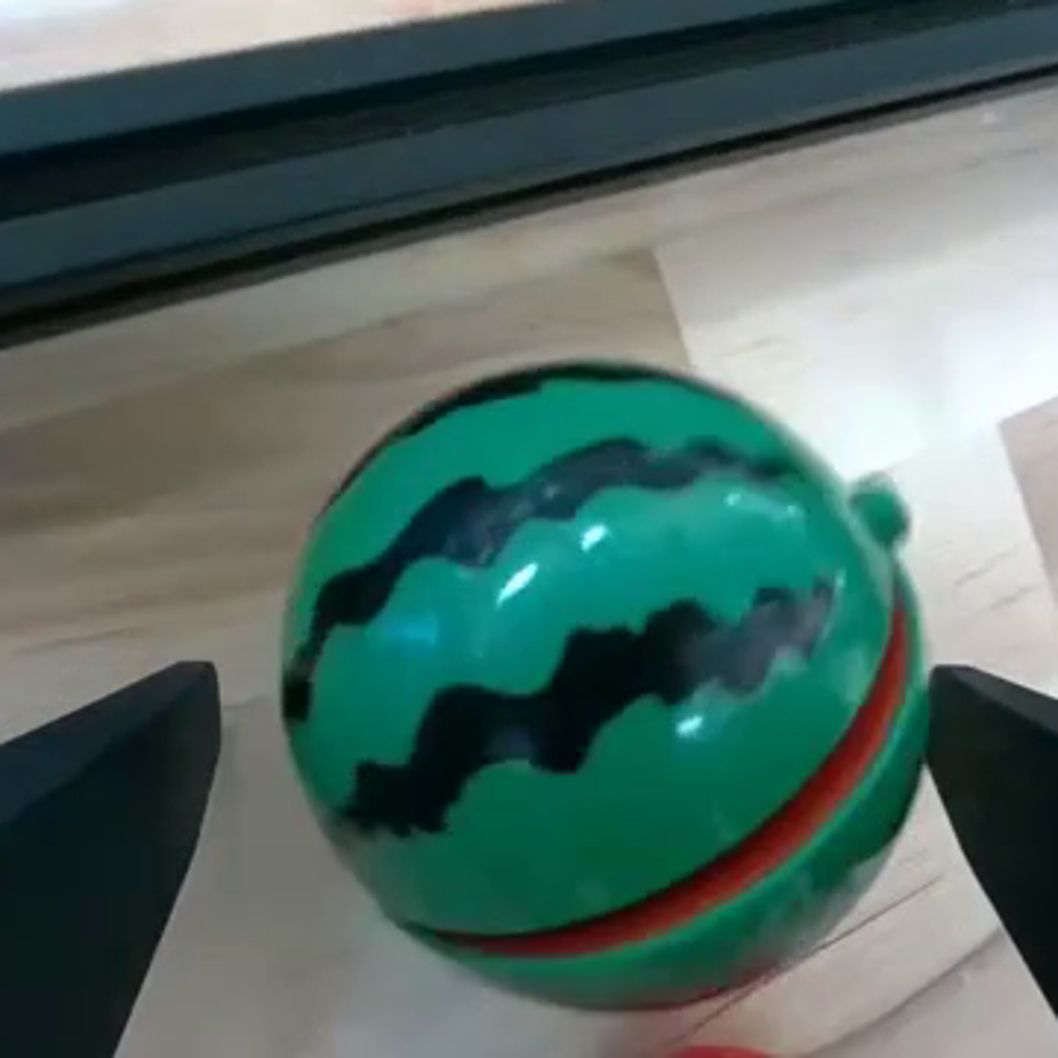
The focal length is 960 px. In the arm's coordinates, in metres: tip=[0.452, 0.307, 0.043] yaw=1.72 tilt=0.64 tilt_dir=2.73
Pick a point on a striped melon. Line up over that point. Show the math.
Striped melon: at (601, 677)
Going straight down, the gripper lands at: (578, 703)
Error right in the image ≈ -0.013 m (measured in the arm's xy plane; from this camera angle, the point appears right of the landing spot)
Error up in the image ≈ 0.003 m
Image right, in the arm's axes = (cos(yaw), sin(yaw)) = (cos(1.72), sin(1.72)) = (-0.149, 0.989)
Image up, in the arm's axes = (-sin(yaw), cos(yaw)) = (-0.989, -0.149)
Move = error right × image right + error up × image up = -0.013 × (-0.149, 0.989) + 0.003 × (-0.989, -0.149) = (-0.001, -0.013) m
New position = tip + move = (0.452, 0.307) + (-0.001, -0.013) = (0.451, 0.294) m
Length of the move = √((-0.001)² + (-0.013)²) = 0.013 m
Lined up to begin with (within 0.02 m)? 0.013 < 0.02, so yes
